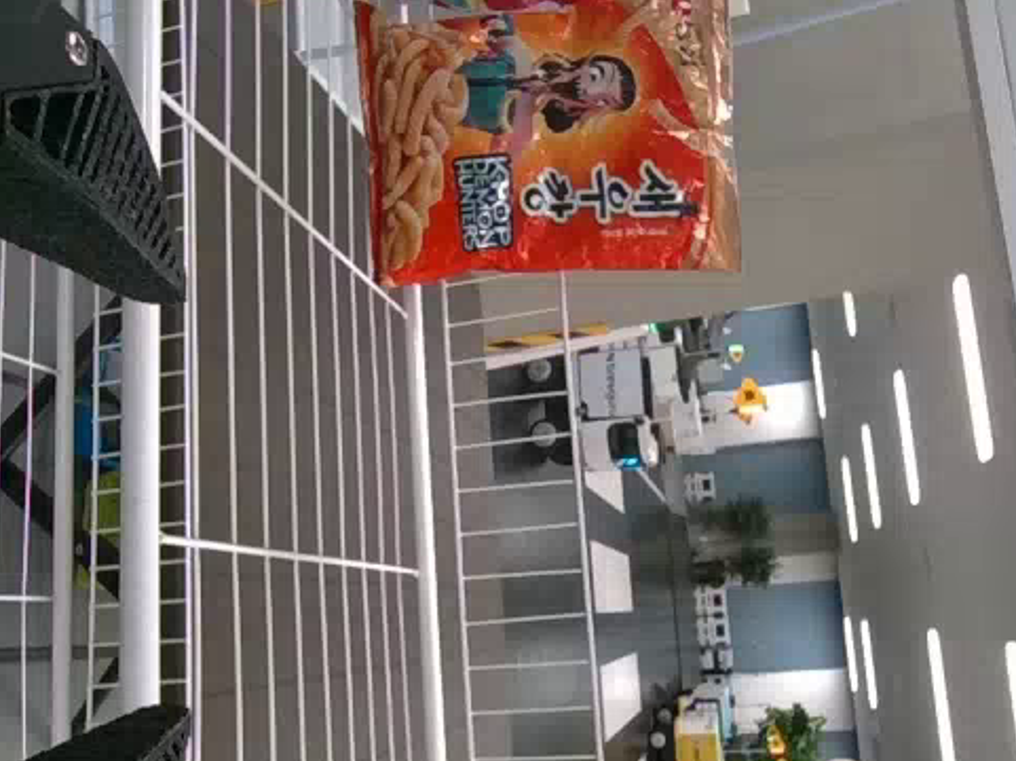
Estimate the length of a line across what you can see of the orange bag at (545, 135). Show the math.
True size ~ 20.3 cm
Endpoints: (371, 142), (728, 128)
Size in the image = sqrt((728 - 371)**2 + (142 - 128)**2) = 357 px
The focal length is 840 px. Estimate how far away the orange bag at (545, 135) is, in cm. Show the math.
Depth = focal length * true size / size in the image = 840 * 20.3 / 357 = 47.8 cm
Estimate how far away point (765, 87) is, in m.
1.506
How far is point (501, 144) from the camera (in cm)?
46.4
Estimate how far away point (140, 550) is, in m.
0.268
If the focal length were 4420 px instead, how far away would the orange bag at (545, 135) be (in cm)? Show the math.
Depth = focal length * true size / size in the image = 4420 * 20.3 / 357 = 251.3 cm
